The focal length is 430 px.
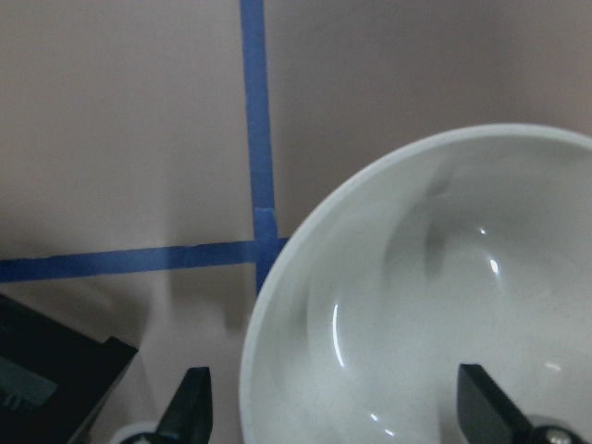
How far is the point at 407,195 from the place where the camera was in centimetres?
17.3

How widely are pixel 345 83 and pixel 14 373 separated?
165 mm

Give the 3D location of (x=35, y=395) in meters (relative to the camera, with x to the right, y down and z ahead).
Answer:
(-0.084, 0.055, 0.137)

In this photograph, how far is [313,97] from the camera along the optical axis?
18.5 cm

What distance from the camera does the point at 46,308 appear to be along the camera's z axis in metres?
0.186

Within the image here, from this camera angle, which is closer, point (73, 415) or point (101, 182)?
point (73, 415)

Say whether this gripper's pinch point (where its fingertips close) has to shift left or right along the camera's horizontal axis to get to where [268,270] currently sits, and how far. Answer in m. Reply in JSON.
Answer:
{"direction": "left", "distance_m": 0.026}

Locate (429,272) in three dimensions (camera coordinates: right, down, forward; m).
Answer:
(0.058, 0.022, 0.191)

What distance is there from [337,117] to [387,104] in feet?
0.075

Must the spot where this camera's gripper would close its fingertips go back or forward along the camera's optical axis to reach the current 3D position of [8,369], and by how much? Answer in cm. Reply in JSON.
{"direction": "back", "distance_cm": 1.8}

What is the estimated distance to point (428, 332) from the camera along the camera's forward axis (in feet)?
0.639

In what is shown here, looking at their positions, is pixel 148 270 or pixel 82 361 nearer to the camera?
pixel 82 361

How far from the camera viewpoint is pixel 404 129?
18.9 centimetres

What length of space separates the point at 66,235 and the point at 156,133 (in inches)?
2.31

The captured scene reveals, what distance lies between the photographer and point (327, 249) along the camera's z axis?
17.5 cm

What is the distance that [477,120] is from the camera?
191 mm

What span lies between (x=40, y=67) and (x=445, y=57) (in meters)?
0.172

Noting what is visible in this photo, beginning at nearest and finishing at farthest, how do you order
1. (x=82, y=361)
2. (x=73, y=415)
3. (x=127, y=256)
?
(x=73, y=415), (x=82, y=361), (x=127, y=256)

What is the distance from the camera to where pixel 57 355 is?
0.163 meters

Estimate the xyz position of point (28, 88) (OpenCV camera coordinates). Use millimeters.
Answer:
(-112, -56, 178)

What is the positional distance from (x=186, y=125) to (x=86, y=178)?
0.048 metres

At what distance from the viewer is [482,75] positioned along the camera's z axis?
0.188 meters

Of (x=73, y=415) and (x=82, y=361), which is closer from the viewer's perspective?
(x=73, y=415)

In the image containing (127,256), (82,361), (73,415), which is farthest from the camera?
(127,256)

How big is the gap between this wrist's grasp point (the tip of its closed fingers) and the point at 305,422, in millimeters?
24

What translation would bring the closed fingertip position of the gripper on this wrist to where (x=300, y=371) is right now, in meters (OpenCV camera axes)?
(-0.012, 0.003, 0.014)

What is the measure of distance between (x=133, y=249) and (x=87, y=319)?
3.7 centimetres
